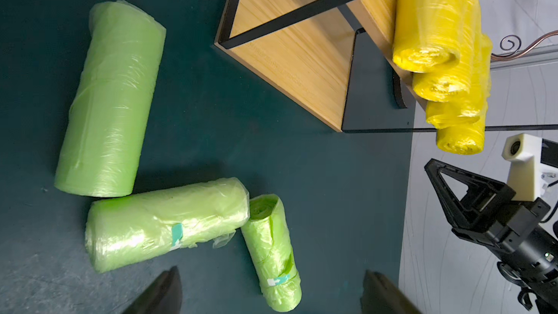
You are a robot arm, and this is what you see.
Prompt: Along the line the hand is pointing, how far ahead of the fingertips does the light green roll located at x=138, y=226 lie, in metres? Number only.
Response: 0.089

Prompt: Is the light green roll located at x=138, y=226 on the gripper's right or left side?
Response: left

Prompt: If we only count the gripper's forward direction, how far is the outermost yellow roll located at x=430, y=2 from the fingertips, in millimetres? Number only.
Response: 162

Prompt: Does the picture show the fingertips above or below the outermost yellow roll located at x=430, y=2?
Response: below

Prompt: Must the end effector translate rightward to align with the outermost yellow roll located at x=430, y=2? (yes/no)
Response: yes

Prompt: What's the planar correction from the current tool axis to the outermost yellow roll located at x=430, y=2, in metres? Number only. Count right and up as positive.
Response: (0.123, 0.089)

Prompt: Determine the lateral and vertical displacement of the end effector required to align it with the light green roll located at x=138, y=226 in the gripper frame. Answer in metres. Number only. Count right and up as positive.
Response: (-0.105, -0.057)

